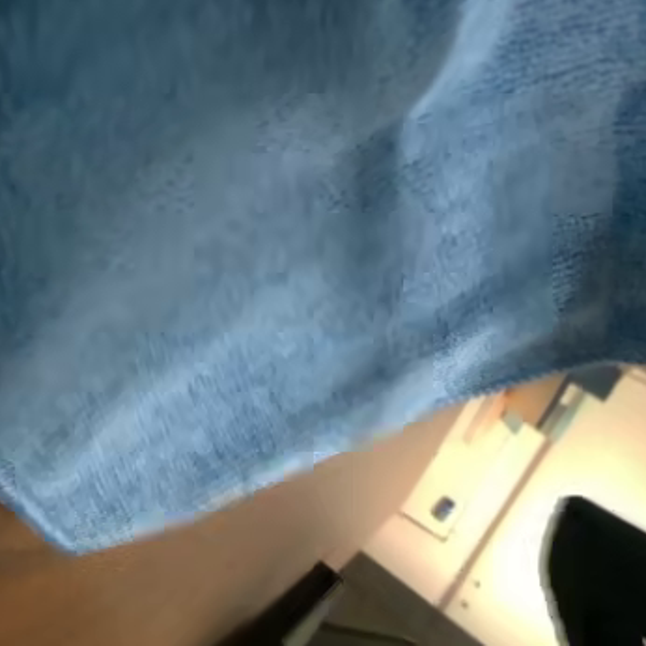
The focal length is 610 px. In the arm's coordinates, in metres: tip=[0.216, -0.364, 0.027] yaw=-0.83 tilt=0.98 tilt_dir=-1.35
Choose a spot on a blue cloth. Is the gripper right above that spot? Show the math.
Blue cloth: pixel (284, 204)
Going straight down, the gripper lands at: (144, 440)
Gap right in the image ~ 0.034 m
Gap up in the image ~ 0.031 m
Image right, in the arm's axes = (cos(yaw), sin(yaw)) = (cos(-0.83), sin(-0.83)) = (0.675, -0.738)
Image up, in the arm's axes = (-sin(yaw), cos(yaw)) = (0.738, 0.675)
Move = gap right * image right + gap up * image up = 0.034 * (0.675, -0.738) + 0.031 * (0.738, 0.675) = (0.046, -0.004) m
Goal = tip + move = (0.216, -0.364) + (0.046, -0.004) = (0.262, -0.368) m
Distance to move = sqrt(0.046**2 + (-0.004)**2) = 0.046 m
Lined up (within 0.02 m)? 0.046 >= 0.02, so no
